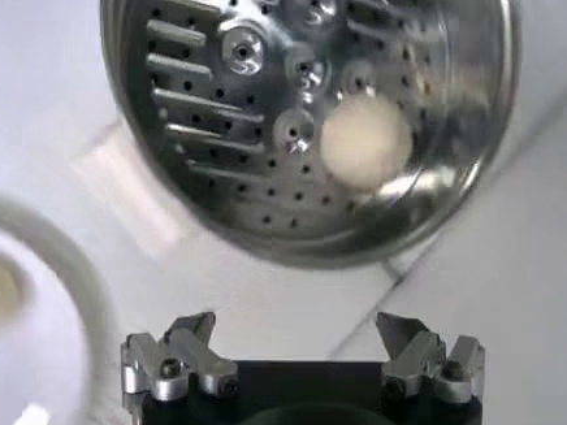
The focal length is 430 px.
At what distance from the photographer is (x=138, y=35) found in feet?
1.01

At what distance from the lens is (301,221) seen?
36.3 centimetres

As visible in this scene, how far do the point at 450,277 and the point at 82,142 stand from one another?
0.49 m

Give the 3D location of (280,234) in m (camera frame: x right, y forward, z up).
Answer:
(-0.003, 0.355, -0.019)

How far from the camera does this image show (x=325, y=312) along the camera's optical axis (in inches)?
21.08

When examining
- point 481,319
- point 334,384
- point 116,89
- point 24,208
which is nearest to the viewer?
point 334,384

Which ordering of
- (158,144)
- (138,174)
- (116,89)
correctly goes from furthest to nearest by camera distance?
(158,144) → (138,174) → (116,89)

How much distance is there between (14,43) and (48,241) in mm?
195

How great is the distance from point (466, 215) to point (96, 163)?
49.3 centimetres

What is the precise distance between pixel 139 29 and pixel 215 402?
0.885 feet

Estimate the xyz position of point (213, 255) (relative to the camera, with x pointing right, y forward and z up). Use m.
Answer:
(-0.080, 0.485, -0.049)

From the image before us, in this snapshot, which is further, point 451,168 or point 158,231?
point 451,168

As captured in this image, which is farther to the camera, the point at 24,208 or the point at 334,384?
the point at 24,208

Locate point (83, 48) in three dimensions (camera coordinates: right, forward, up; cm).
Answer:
(-20.2, 42.9, 16.6)

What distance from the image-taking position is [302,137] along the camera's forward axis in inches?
14.02

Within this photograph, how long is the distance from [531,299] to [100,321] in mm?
607

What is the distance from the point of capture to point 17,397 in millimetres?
425

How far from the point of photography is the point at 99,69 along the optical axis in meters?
0.43

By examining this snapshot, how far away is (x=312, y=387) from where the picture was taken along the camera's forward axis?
15.2 cm

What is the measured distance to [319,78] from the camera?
0.36 m

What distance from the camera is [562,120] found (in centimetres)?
59.9

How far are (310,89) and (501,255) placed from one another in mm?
425
